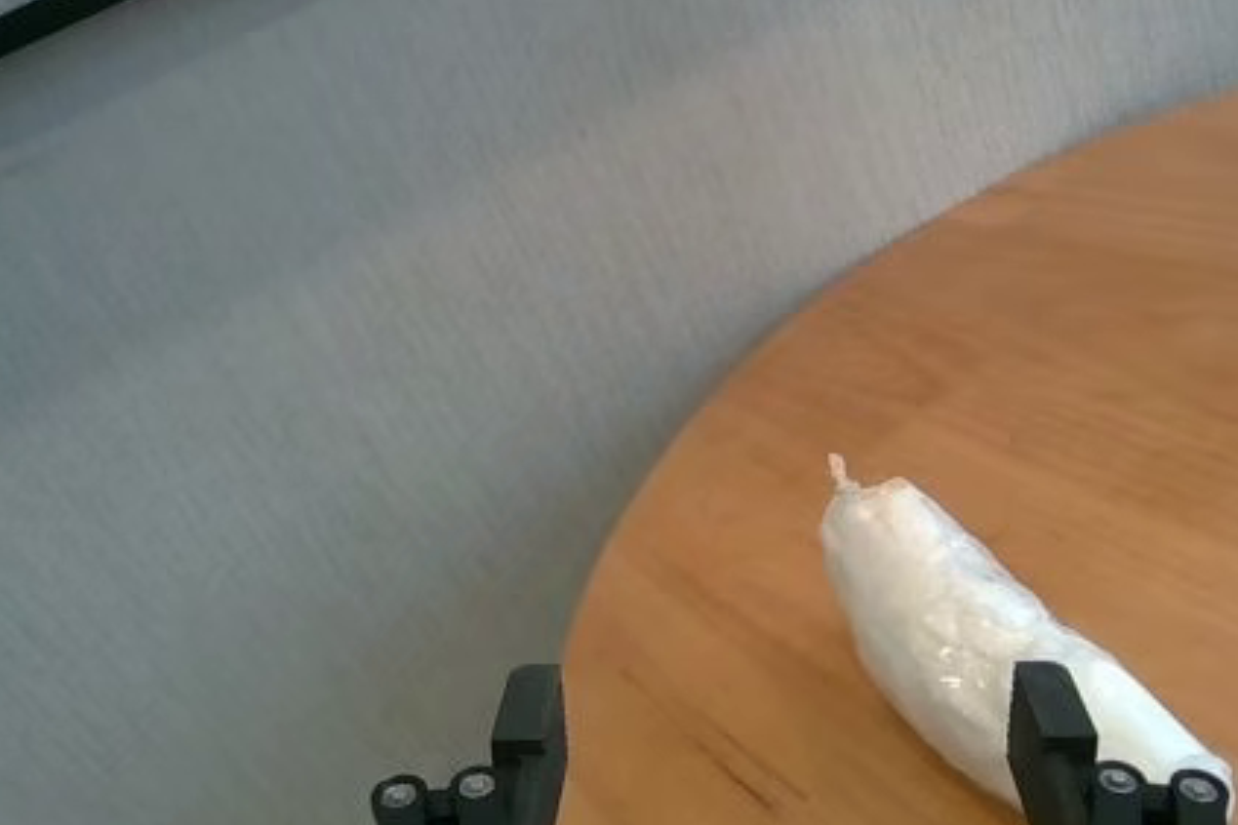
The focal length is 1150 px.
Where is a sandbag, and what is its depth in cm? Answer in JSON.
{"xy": [964, 639], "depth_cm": 28.4}
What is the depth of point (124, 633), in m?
0.503
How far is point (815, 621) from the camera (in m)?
0.369
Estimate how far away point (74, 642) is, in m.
0.497
